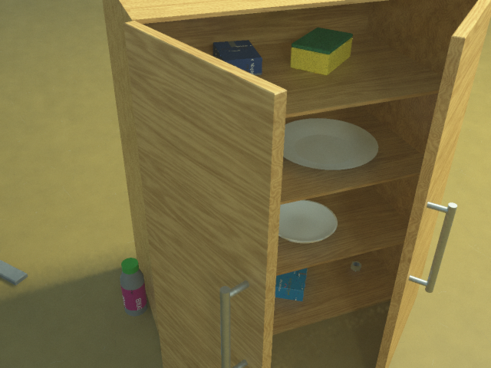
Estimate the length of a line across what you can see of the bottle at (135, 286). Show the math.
True size ≈ 4.1 cm
Edges: (121, 288), (144, 285)
Size in pixels = sqrt((144 - 121)^2 + (288 - 285)^2) = 23 px
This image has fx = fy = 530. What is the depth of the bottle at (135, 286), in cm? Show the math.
Distance from the camera = focal length * true size / size in pixels = 530 * 4.1 / 23 = 94.5 cm
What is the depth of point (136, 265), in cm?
95.3
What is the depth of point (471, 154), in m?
1.523
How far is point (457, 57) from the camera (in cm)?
56.2
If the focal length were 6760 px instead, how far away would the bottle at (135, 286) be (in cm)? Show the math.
Distance from the camera = focal length * true size / size in pixels = 6760 * 4.1 / 23 = 1205.0 cm
